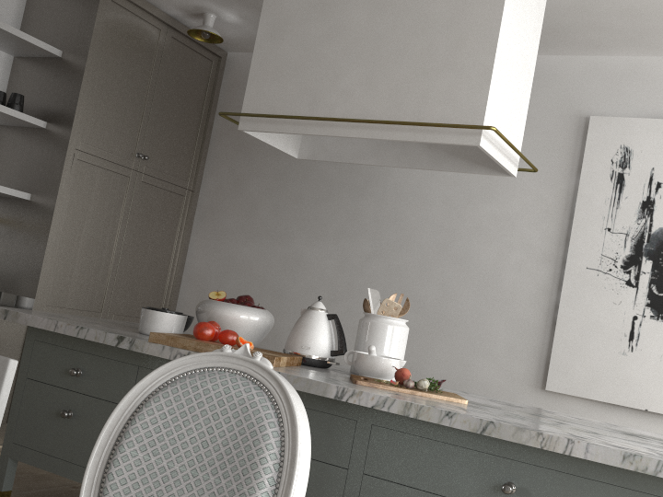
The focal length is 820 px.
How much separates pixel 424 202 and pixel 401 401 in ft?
7.58

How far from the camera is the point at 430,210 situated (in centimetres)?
422

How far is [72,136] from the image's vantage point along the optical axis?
407 cm

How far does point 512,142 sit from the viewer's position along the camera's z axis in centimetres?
272

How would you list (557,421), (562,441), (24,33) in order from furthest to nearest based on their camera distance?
(24,33) > (557,421) > (562,441)

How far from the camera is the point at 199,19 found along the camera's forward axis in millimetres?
4537

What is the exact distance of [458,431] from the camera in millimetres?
2057

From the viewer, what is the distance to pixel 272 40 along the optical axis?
2.88 m

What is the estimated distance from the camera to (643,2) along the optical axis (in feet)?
10.8

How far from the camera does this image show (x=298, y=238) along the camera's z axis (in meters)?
4.57

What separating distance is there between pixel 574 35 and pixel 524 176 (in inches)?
27.6

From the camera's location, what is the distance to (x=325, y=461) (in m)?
2.22

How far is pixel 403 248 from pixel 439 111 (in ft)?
5.85

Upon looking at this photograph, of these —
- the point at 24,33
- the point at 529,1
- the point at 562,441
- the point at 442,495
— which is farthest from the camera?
the point at 24,33

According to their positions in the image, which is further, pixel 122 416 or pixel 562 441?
pixel 562 441

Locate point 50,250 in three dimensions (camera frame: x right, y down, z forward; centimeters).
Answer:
(-138, 1, 403)

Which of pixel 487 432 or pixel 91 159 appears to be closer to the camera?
pixel 487 432

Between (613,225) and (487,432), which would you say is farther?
(613,225)

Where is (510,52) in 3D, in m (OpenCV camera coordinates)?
(0.57, -0.62, 2.59)

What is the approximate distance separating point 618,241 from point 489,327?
0.73 m

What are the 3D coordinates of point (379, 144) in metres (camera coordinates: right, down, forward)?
(0.18, -0.39, 3.06)

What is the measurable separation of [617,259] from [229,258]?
7.17 ft

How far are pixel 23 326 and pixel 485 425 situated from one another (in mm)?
2744
